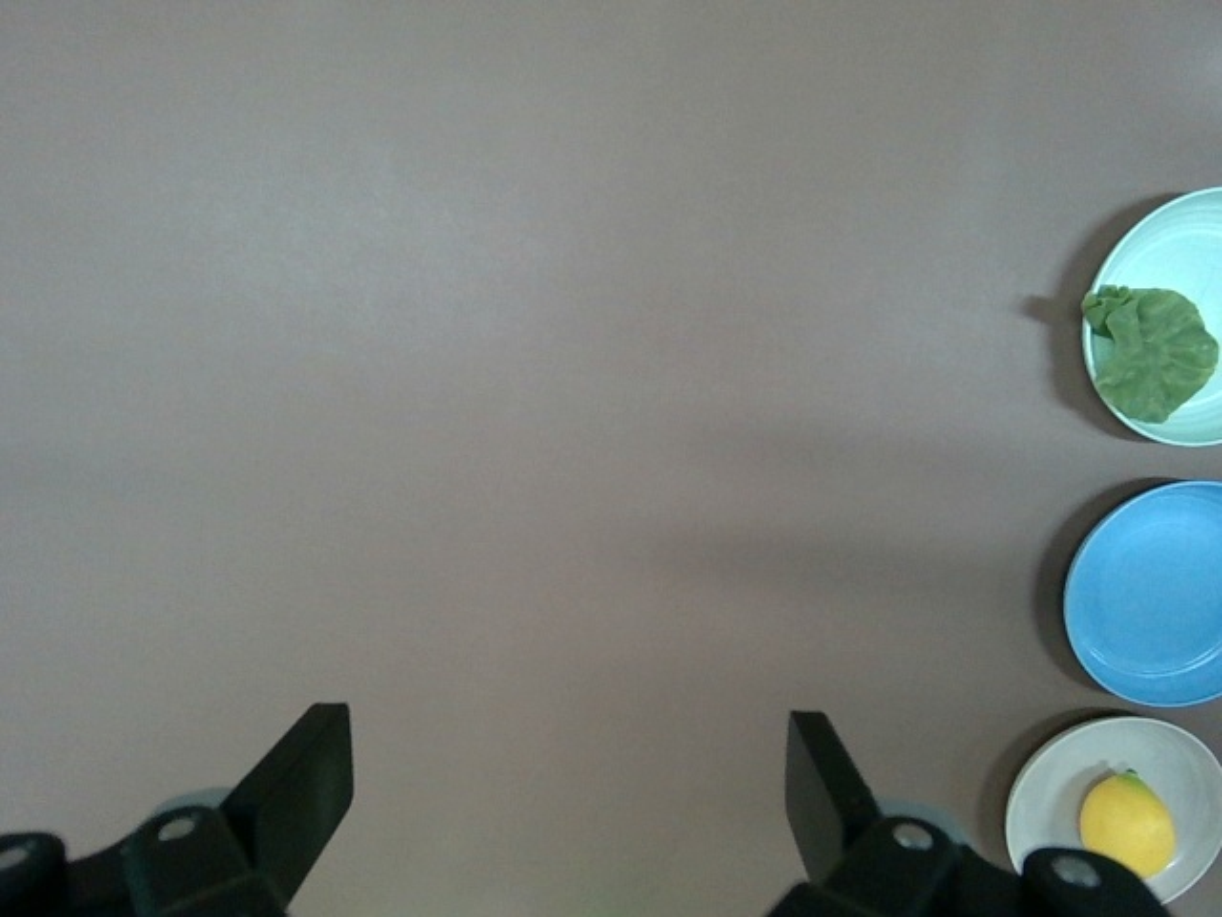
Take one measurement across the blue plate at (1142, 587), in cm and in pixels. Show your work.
Physical span ≈ 18.5 cm
Opposite edges: (1142, 493), (1142, 702)
Span in pixels = 702 − 493 = 209 px
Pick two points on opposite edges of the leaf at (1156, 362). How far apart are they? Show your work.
Physical span ≈ 10.6 cm
Opposite edges: (1143, 288), (1166, 416)
Span in pixels = √((1166 − 1143)² + (416 − 288)²) = 130 px
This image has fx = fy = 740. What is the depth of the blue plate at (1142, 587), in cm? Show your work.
Distance from the camera = focal length × physical span / span in pixels = 740 × 18.5 / 209 = 65.5 cm
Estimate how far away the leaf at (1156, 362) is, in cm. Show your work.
Distance from the camera = focal length × physical span / span in pixels = 740 × 10.6 / 130 = 60.3 cm
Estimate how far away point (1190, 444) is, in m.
0.589
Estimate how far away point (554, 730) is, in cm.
64.5
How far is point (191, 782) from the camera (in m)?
0.646
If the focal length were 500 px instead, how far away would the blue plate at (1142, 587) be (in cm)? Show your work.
Distance from the camera = focal length × physical span / span in pixels = 500 × 18.5 / 209 = 44.3 cm
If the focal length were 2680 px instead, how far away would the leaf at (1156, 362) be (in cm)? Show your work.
Distance from the camera = focal length × physical span / span in pixels = 2680 × 10.6 / 130 = 218.5 cm
